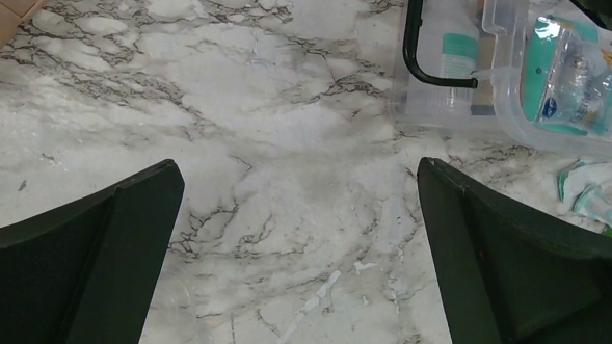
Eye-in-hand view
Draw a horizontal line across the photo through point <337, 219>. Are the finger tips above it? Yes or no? Yes.
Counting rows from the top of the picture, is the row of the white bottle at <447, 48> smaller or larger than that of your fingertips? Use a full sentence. The row number is smaller for the white bottle at <447, 48>.
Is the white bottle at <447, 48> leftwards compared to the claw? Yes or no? No.
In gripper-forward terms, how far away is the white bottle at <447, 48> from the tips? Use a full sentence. The remaining forward travel before the fingers are even with the white bottle at <447, 48> is 12.4 cm.
